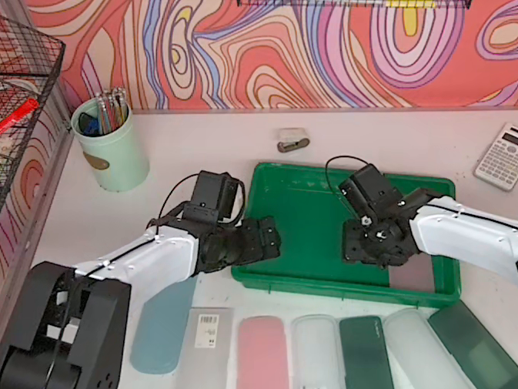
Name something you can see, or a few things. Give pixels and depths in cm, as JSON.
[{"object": "pink pencil case", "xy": [265, 342], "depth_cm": 90.6}, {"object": "green pen cup", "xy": [106, 132], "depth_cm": 100.4}, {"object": "white scientific calculator", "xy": [509, 152], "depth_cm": 114.1}]
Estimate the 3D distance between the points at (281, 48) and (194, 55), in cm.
18.0
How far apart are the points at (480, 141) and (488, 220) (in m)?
0.57
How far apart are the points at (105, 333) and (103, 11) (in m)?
0.77
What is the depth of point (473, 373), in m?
0.87
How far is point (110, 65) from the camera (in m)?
1.17
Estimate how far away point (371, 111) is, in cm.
127.0
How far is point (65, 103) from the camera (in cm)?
121.5
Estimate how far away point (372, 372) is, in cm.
85.2
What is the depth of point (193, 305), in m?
0.95
